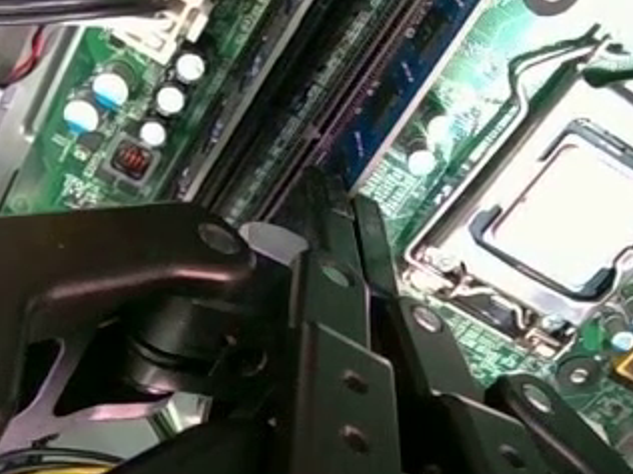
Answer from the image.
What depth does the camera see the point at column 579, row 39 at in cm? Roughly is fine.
approximately 17 cm
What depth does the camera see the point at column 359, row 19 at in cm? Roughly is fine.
approximately 17 cm
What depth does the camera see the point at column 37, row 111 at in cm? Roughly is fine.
approximately 19 cm
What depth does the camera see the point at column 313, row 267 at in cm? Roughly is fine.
approximately 12 cm
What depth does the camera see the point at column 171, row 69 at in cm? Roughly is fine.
approximately 17 cm
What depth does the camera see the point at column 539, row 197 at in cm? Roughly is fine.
approximately 19 cm
